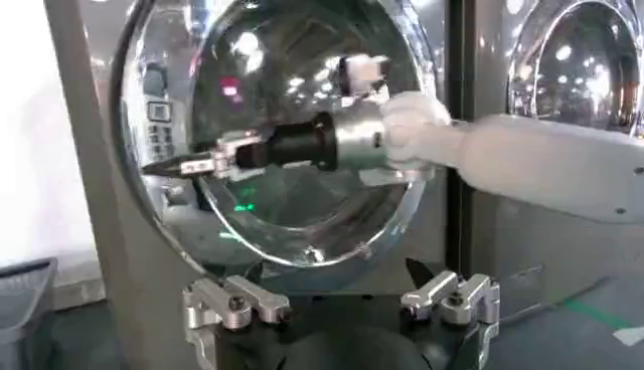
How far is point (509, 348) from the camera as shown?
0.79m

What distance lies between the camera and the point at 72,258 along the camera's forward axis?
105.5 centimetres

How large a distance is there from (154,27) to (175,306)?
41.4 cm

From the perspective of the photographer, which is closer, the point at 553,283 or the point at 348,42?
the point at 348,42

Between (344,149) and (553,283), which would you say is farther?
(553,283)

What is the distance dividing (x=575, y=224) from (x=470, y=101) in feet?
1.68

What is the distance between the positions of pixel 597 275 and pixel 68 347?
60.92 inches

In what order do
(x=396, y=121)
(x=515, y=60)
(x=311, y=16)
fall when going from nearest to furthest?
(x=396, y=121), (x=311, y=16), (x=515, y=60)

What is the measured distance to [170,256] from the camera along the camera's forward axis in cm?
52.1

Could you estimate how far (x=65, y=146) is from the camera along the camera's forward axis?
982 millimetres

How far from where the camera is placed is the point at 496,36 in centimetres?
73.9

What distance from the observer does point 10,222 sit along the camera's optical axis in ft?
3.14

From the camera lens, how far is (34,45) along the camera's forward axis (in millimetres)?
905

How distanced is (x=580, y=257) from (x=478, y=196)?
0.46 m

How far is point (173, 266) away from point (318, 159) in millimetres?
314

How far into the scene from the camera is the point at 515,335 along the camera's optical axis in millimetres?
838

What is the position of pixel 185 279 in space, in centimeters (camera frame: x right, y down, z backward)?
(-22.1, 14.5, -53.3)

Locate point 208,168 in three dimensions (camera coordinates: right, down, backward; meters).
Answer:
(-0.136, -0.025, -0.396)

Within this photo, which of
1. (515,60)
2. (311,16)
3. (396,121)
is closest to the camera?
(396,121)

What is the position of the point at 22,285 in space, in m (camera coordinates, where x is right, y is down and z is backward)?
(-0.808, 0.258, -0.889)

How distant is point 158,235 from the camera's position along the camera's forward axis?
0.51 m

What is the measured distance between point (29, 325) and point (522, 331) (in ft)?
3.68

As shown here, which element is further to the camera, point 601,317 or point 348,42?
point 601,317
